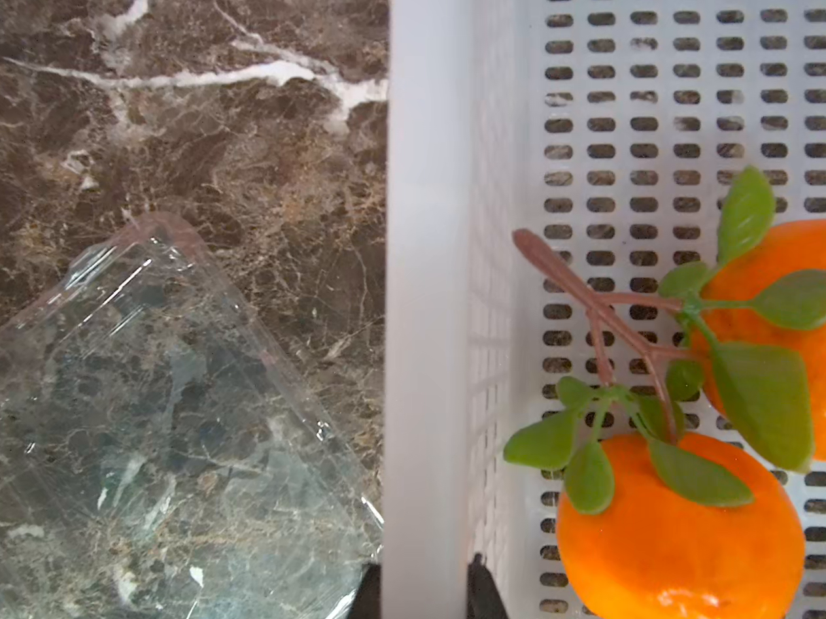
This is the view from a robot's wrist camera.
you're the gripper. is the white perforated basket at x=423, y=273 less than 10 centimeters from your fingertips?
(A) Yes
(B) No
(A) Yes
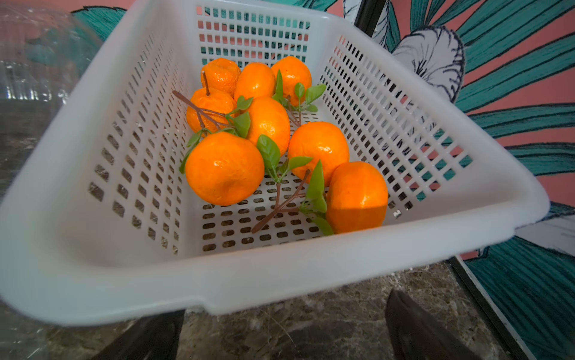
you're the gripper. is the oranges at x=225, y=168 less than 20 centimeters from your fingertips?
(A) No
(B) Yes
(B) Yes
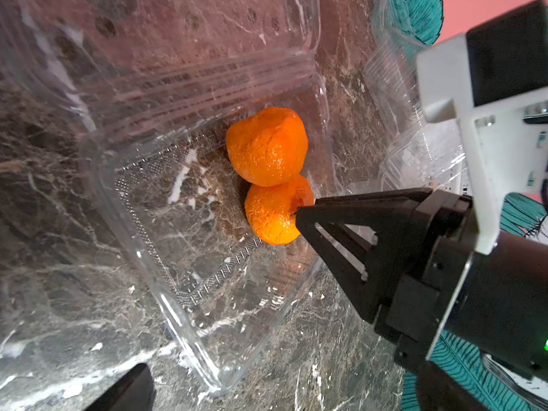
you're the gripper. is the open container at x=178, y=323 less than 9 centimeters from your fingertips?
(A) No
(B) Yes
(A) No
